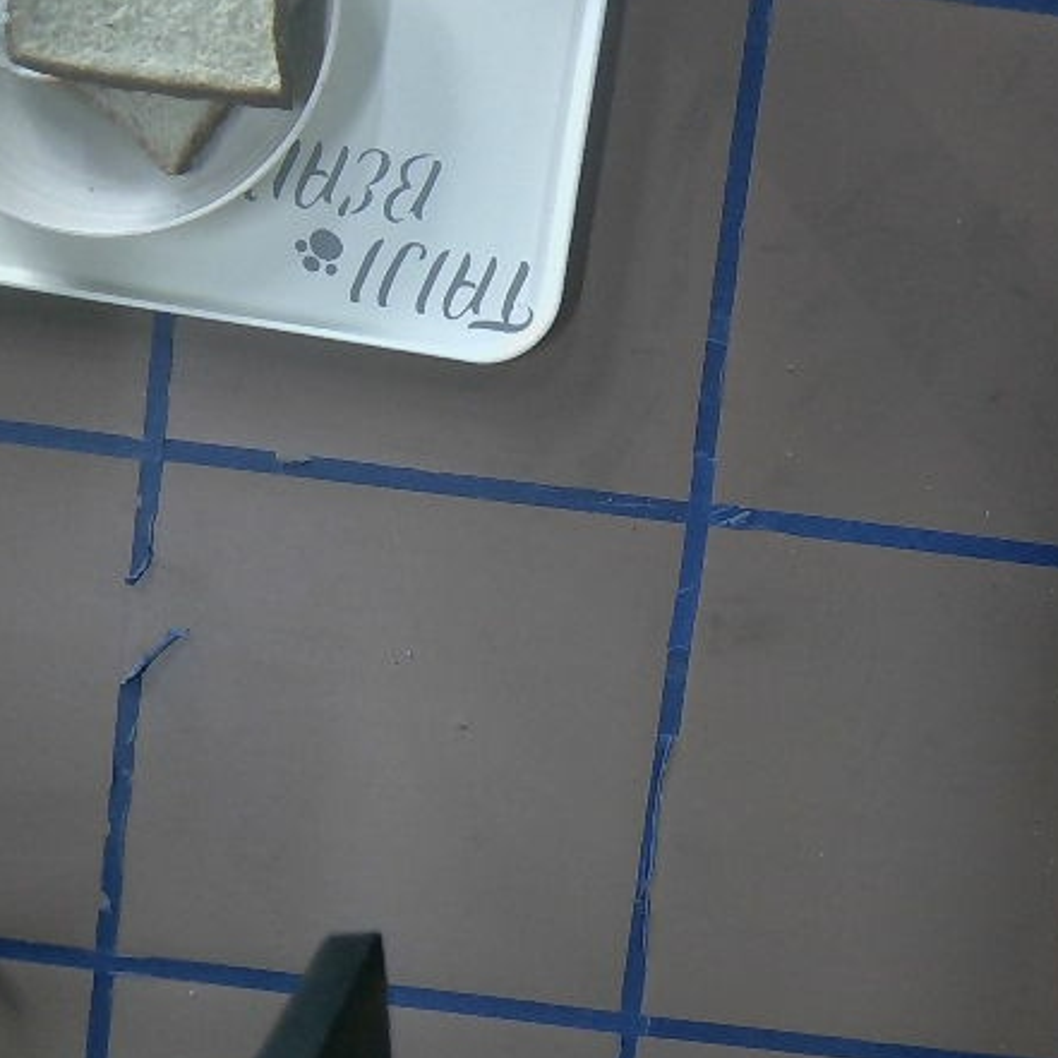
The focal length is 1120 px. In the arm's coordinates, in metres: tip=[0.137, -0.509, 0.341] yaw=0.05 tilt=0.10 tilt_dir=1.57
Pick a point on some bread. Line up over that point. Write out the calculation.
Bread: at (185, 34)
Spot straight below the gripper: (662, 668)
Error right in the picture ≈ -0.186 m
Error up in the picture ≈ 0.263 m
Picture right, in the arm's axes = (cos(yaw), sin(yaw)) = (cos(0.05), sin(0.05)) = (0.999, 0.050)
Picture up, in the arm's axes = (-sin(yaw), cos(yaw)) = (-0.050, 0.999)
Move = error right × picture right + error up × picture up = -0.186 × (0.999, 0.050) + 0.263 × (-0.050, 0.999) = (-0.199, 0.253) m
New position = tip + move = (0.137, -0.509) + (-0.199, 0.253) = (-0.062, -0.256) m
Length of the move = √((-0.199)² + 0.253²) = 0.322 m
Lined up before moving (within 0.02 m)? 0.322 ≥ 0.02, so no
